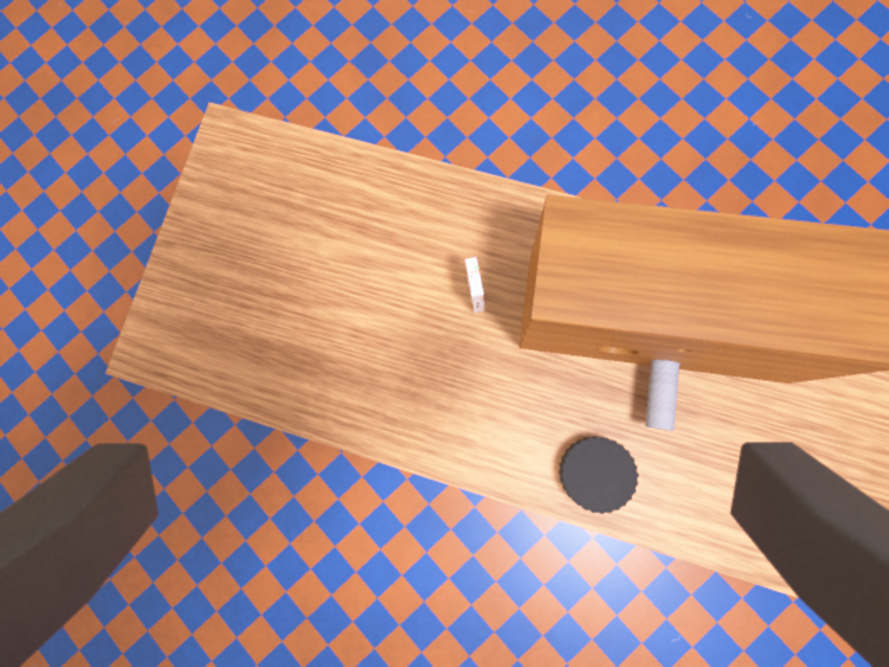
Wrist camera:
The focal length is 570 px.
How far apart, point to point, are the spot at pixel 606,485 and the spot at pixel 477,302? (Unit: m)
Roughly 0.135 m.
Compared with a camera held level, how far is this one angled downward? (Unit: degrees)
Roughly 80°.
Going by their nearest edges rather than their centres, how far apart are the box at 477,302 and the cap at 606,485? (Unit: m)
Roughly 0.103 m.
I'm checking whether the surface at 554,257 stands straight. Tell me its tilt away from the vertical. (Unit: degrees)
Roughly 90°.
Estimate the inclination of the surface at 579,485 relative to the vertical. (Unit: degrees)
Roughly 90°.
